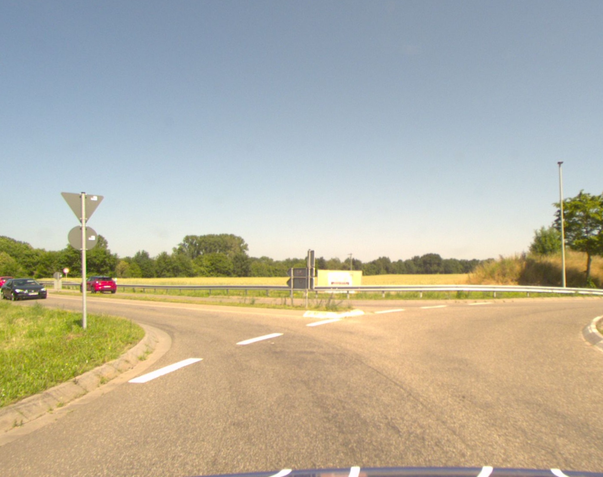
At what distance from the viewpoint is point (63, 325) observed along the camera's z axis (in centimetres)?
1214

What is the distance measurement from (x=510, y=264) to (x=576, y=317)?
20.6 metres

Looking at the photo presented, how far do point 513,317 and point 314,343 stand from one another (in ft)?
26.0

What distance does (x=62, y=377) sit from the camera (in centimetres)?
610

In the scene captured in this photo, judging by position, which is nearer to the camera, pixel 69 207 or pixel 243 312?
pixel 69 207

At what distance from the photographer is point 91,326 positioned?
11.8 metres

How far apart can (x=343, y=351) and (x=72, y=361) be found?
486 cm

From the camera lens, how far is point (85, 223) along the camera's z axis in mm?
10137

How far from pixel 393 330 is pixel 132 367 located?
20.8ft

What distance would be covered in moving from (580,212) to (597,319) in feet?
60.4

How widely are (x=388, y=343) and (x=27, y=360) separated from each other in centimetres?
684

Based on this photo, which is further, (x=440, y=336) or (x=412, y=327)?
(x=412, y=327)

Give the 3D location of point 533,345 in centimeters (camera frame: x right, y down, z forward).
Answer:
(494, 225, 749)

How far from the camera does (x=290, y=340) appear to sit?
31.6ft

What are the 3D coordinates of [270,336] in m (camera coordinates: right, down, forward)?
(-0.73, 2.63, 10.49)

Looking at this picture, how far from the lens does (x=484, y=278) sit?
2994 centimetres

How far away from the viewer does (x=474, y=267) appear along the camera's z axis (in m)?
32.3

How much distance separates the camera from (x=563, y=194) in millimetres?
21058

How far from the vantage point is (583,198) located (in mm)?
25829

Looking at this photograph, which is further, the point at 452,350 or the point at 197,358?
the point at 197,358

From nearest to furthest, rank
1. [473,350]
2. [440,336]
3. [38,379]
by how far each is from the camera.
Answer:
[38,379], [473,350], [440,336]

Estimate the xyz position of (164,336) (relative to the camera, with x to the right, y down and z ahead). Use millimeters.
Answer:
(-3696, 2787, 11382)

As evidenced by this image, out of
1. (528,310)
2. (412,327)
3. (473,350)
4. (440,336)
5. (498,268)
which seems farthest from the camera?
(498,268)
